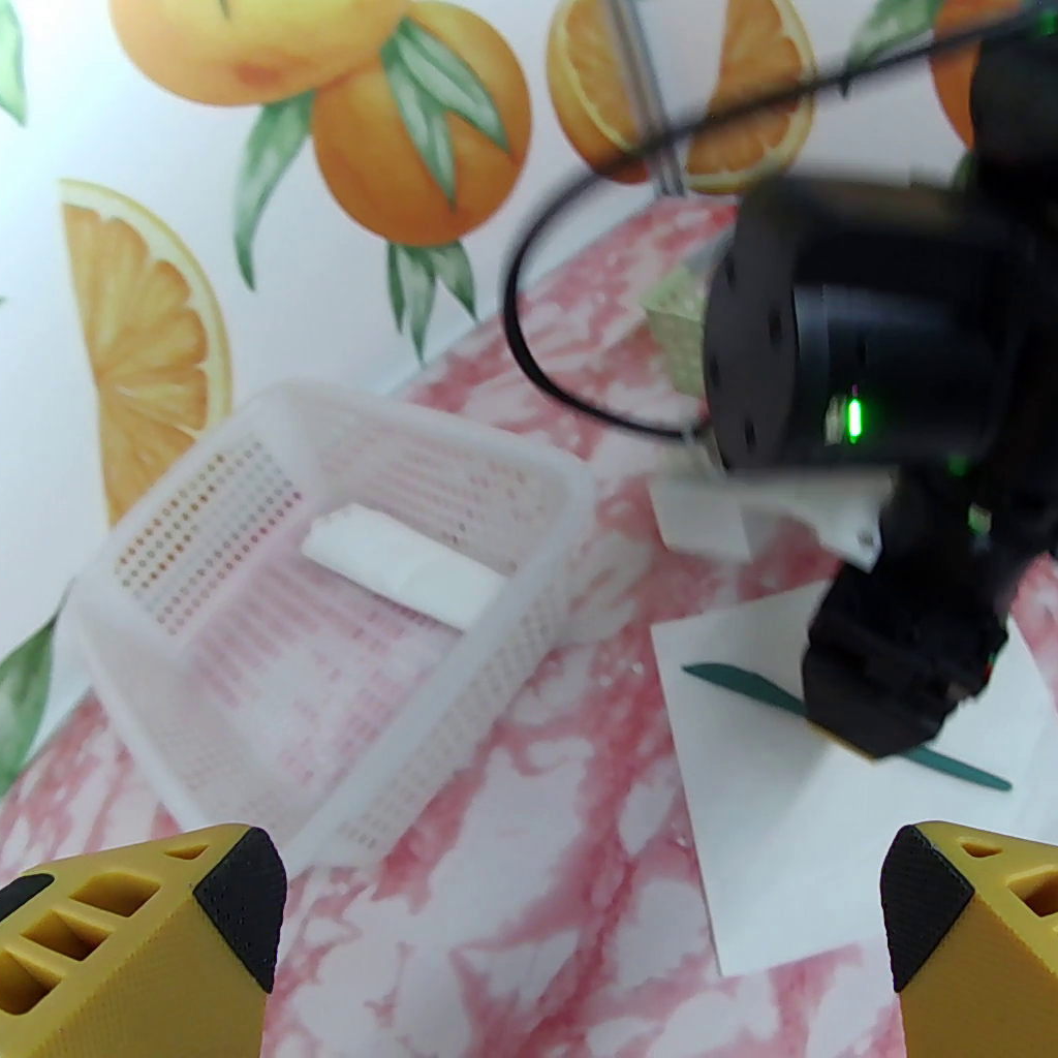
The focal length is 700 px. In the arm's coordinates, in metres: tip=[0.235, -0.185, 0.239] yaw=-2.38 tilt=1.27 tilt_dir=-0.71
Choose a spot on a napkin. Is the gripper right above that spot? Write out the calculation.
Napkin: at (864, 847)
Going straight down, the gripper lands at: (705, 990)
Error right in the image ~ 0.081 m
Error up in the image ~ 0.055 m
Image right, in the arm's axes = (cos(yaw), sin(yaw)) = (cos(-2.38), sin(-2.38)) = (-0.724, -0.690)
Image up, in the arm's axes = (-sin(yaw), cos(yaw)) = (0.690, -0.724)
Move = error right * image right + error up * image up = 0.081 * (-0.724, -0.690) + 0.055 * (0.690, -0.724) = (-0.021, -0.096) m
Target = tip + move = (0.235, -0.185) + (-0.021, -0.096) = (0.214, -0.281) m
Distance to move = sqrt((-0.021)**2 + (-0.096)**2) = 0.098 m
Lined up (within 0.02 m)? 0.098 >= 0.02, so no
